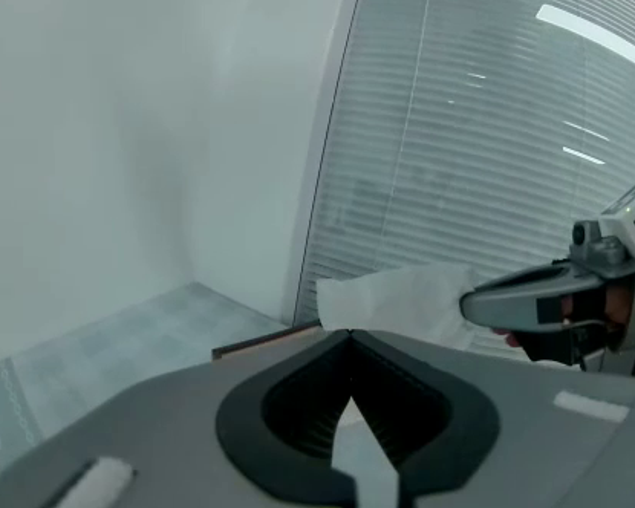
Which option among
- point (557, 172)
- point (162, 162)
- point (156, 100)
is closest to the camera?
point (557, 172)

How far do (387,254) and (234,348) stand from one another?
325mm

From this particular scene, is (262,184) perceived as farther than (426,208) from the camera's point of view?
Yes

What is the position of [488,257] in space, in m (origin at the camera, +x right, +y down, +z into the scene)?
(0.336, 0.016, 0.382)

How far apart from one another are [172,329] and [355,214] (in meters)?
0.45

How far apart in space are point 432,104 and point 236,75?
18.16 inches

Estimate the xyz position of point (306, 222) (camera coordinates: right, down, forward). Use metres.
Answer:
(-0.023, -0.065, 0.482)

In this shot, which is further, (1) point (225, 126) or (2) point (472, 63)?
(1) point (225, 126)

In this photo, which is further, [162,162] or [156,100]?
[162,162]

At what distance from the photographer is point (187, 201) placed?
0.54m

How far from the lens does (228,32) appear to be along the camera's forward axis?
424mm

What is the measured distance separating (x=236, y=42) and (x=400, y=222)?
0.61 meters

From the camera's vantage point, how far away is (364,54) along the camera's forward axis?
374 millimetres

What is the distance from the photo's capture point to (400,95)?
0.37 m

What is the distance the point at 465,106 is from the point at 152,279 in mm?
775

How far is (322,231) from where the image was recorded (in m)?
0.51

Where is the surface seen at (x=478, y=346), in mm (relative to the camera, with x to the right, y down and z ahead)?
(344, 217, 424)

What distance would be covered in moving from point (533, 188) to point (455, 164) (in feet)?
0.56

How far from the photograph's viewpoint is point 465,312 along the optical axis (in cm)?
15.7

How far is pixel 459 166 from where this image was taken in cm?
36.5

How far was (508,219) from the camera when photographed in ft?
1.15

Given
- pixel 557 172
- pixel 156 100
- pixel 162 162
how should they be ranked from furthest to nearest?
pixel 162 162 > pixel 156 100 > pixel 557 172

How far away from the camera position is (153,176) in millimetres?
434
